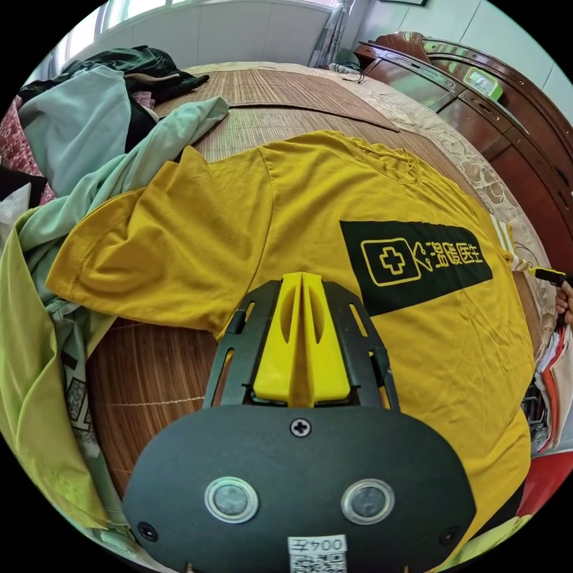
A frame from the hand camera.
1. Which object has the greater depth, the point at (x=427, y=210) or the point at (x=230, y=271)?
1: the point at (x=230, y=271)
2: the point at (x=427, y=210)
2
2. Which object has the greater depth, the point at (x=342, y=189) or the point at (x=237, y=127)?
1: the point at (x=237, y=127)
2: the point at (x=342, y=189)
1
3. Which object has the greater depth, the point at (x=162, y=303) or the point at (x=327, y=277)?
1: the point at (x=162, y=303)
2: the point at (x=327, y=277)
2
